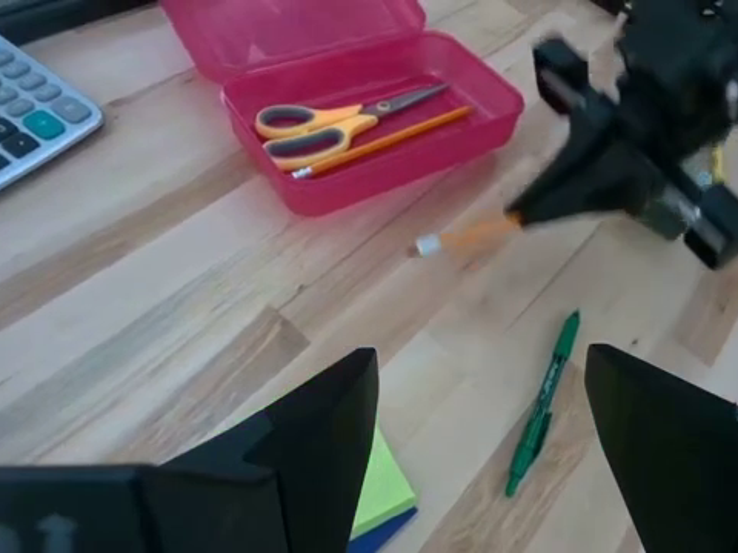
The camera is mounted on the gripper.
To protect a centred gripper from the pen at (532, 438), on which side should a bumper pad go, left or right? Right.
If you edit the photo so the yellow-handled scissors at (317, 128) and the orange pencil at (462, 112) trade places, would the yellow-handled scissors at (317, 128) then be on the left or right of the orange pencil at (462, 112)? Right.
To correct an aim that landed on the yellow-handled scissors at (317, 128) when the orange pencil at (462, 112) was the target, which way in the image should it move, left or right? Right.
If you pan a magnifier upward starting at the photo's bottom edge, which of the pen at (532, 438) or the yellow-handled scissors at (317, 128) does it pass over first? The pen.
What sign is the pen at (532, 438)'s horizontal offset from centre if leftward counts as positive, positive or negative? Negative.
